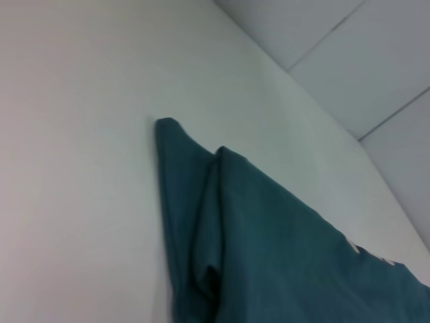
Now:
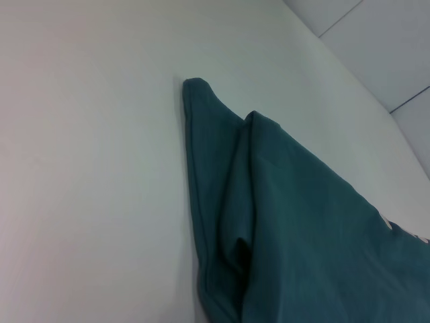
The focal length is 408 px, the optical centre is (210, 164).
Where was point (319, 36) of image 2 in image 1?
[287, 70]
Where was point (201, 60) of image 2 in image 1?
[172, 99]
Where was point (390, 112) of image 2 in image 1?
[358, 140]
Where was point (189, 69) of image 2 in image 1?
[161, 108]
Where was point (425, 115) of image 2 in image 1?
[391, 141]
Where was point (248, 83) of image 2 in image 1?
[218, 118]
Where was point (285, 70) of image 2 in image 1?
[254, 105]
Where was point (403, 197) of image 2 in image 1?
[372, 221]
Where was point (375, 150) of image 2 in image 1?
[343, 176]
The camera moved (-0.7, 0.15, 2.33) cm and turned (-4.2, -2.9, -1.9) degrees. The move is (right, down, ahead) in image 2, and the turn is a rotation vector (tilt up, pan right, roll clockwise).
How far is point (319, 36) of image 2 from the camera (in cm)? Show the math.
Same point in image 1: (287, 70)
Lens distortion: small
Corrected for the turn = (287, 70) rotated by (4.2, 2.9, 1.9) degrees = (314, 40)
Shift in x = 314 − 319 = -5 px, too small to triangulate
Estimated depth ≈ 108.1 cm
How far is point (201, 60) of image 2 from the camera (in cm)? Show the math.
Same point in image 1: (172, 99)
Lens distortion: small
Corrected for the turn = (172, 99) rotated by (4.2, 2.9, 1.9) degrees = (195, 67)
Shift in y = 67 − 60 = 7 px, too small to triangulate
Estimated depth ≈ 40.8 cm
